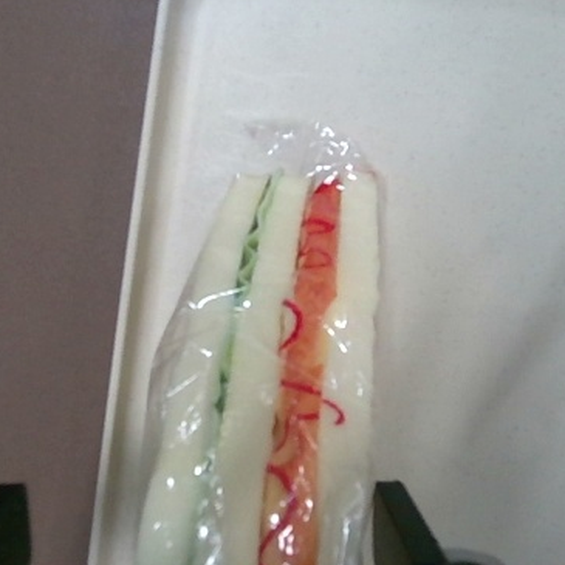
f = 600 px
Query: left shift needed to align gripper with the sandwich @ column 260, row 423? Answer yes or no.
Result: No.
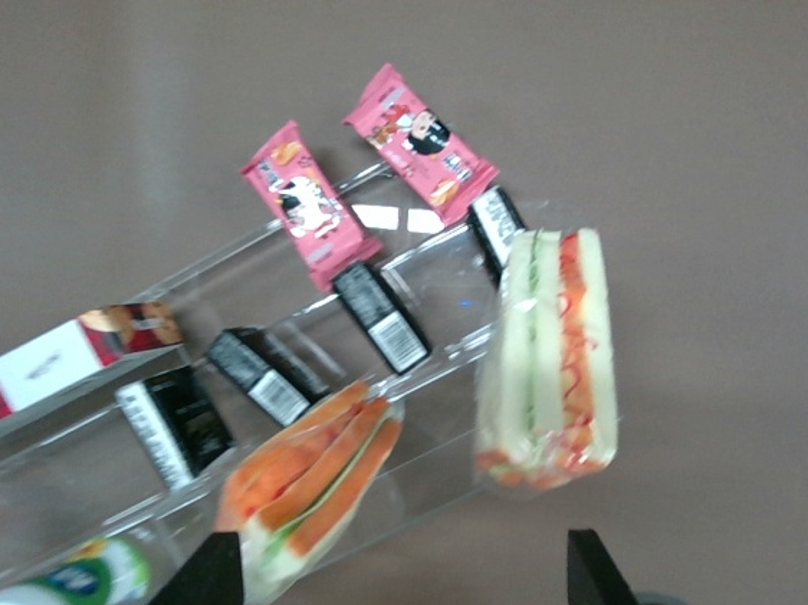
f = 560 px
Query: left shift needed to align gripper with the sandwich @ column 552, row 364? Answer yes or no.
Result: No.
